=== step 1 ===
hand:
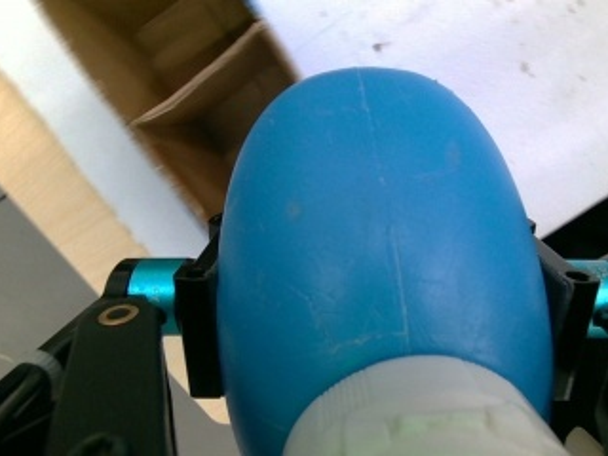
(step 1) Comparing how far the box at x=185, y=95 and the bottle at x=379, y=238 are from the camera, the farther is the box.
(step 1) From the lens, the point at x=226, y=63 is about 241mm away.
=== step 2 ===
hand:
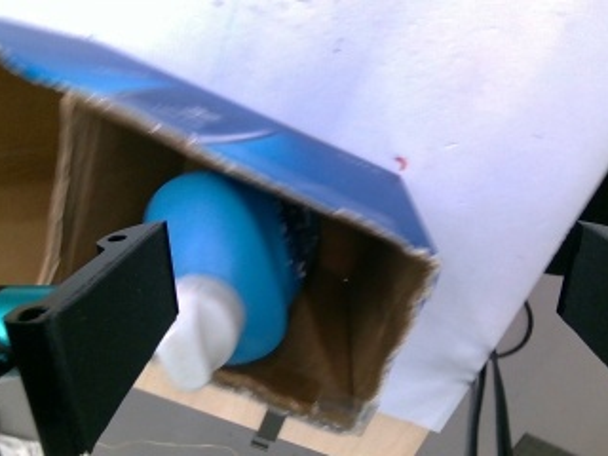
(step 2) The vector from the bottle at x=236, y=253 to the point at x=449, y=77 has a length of 216mm.
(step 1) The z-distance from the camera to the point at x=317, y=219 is 71mm.
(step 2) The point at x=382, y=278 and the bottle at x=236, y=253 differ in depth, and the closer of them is the bottle at x=236, y=253.
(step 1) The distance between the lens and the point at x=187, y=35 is 388mm.
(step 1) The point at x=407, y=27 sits 378mm from the camera.
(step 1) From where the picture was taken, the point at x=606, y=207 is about 532mm away.
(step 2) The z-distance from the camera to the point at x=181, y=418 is 1250mm.
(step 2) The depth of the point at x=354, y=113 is 302mm.
